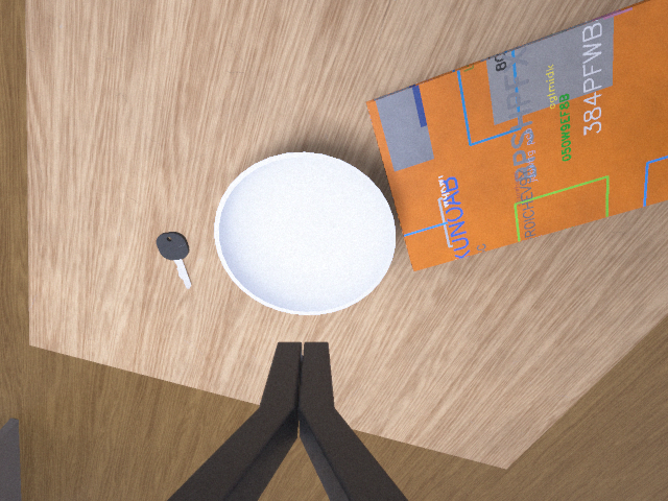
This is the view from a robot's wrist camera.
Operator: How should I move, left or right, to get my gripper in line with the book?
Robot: Right.
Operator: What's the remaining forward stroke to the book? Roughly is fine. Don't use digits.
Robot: One hundred thirty-five millimetres.
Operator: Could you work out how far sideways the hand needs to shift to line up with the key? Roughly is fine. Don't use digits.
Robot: One hundred eleven millimetres left.
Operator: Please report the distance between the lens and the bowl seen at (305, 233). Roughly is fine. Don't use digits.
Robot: Two hundred seventy-two millimetres.
